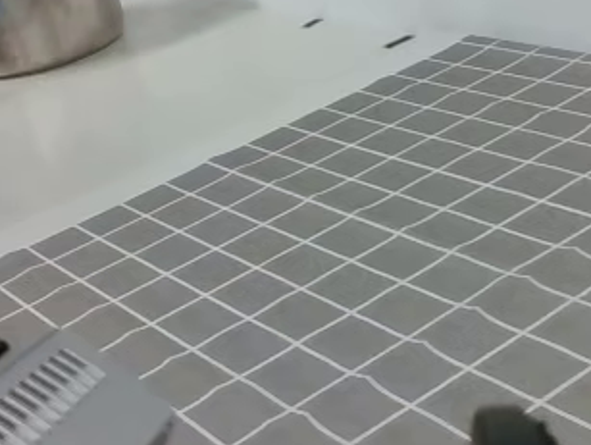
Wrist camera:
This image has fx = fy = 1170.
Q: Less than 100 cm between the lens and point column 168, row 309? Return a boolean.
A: True
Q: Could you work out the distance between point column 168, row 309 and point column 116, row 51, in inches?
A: 23.1
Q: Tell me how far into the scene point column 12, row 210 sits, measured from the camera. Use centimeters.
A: 86.0
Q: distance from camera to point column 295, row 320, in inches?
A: 25.1
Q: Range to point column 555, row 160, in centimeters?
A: 76.0
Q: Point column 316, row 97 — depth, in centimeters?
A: 96.5
